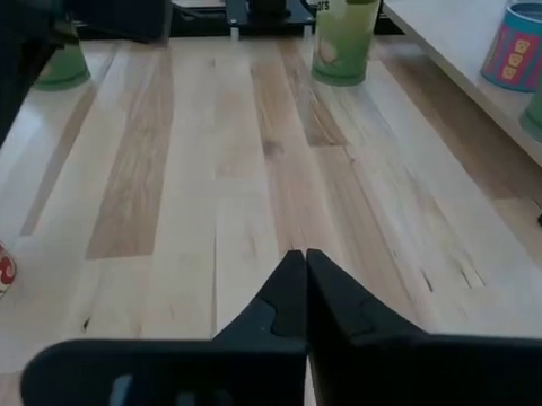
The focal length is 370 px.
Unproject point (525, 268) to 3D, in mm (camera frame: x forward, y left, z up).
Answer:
(252, -174, -45)

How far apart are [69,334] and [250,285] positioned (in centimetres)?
11.1

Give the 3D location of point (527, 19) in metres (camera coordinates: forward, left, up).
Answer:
(0.308, -0.214, 0.153)

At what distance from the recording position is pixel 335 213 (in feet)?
0.94

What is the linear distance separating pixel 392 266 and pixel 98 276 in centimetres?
19.7

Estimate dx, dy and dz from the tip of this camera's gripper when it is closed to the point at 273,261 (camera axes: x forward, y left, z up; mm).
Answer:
(144, 6, -21)

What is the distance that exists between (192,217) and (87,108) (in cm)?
21.3

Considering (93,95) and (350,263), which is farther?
(93,95)

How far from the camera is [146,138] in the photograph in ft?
1.17

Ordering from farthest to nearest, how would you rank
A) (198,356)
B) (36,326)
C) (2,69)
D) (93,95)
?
(93,95) → (36,326) → (2,69) → (198,356)

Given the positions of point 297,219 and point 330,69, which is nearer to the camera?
point 297,219

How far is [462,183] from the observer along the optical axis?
1.036 ft

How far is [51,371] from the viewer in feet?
0.12

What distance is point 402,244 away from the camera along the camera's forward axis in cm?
26.6

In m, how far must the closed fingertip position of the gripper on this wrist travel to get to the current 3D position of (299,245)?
0.15

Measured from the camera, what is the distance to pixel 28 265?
0.803ft

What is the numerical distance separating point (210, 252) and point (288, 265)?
0.17 metres

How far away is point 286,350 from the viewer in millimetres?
35

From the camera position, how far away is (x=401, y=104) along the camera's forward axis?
1.348 feet

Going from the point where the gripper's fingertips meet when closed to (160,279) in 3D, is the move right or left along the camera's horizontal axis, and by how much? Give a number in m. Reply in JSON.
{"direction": "left", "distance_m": 0.081}

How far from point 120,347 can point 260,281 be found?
0.689 ft

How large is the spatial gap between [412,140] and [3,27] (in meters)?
0.33

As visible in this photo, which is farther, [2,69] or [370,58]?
[370,58]

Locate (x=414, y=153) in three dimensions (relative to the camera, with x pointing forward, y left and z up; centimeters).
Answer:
(34.5, -13.4, 4.6)

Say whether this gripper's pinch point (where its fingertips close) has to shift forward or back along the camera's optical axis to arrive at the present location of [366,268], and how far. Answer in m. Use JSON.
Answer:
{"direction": "forward", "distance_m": 0.141}

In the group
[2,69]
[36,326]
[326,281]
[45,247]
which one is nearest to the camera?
[326,281]

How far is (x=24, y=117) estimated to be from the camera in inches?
14.95
